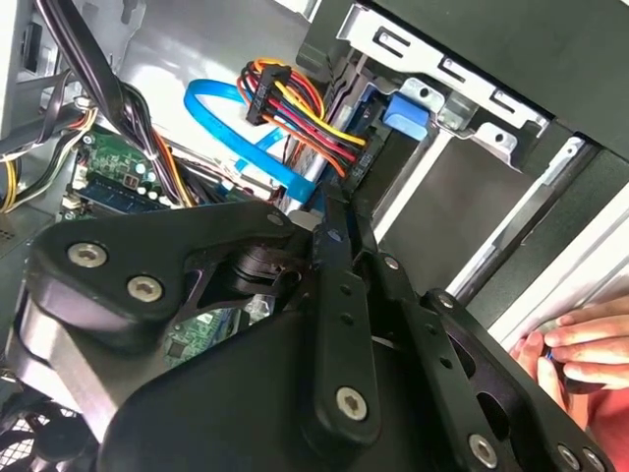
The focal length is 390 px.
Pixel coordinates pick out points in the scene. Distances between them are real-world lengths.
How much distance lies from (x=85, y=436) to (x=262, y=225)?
33.0cm

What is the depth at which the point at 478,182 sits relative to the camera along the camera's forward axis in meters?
0.22

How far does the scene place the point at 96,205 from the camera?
12.22 inches

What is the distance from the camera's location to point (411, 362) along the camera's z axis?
0.09 meters

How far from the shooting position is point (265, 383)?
68 mm

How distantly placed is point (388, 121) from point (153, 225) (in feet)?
0.33

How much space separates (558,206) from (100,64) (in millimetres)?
204

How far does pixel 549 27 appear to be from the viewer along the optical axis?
12.3 cm

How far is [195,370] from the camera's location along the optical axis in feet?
0.21

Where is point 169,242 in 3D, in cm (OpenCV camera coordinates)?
(-3.0, 0.2, 8.2)

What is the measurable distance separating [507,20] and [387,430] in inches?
4.92

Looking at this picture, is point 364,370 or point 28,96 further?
point 28,96

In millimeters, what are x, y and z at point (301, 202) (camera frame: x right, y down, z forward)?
(-5, -14, 165)

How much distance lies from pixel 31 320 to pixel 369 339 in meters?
0.06

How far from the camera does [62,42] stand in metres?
0.16

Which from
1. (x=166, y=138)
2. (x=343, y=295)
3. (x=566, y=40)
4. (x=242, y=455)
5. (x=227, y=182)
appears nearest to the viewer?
(x=242, y=455)

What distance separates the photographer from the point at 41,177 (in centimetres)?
30.4

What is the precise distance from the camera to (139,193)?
30.6cm

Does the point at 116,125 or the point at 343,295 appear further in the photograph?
the point at 116,125

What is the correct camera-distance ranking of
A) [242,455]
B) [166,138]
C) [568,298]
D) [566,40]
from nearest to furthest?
[242,455] → [566,40] → [166,138] → [568,298]

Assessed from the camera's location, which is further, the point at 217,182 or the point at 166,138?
the point at 166,138

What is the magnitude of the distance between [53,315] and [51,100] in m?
0.20

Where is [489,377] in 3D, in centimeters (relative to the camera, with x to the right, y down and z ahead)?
(4.6, 3.7, 10.1)
